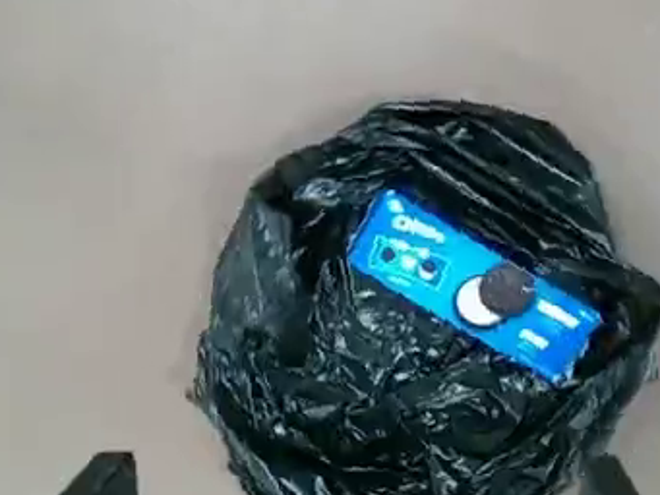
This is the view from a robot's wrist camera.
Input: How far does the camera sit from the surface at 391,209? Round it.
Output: 21 inches.
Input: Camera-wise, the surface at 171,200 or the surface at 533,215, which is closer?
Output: The surface at 533,215.
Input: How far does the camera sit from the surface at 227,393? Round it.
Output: 24 inches.
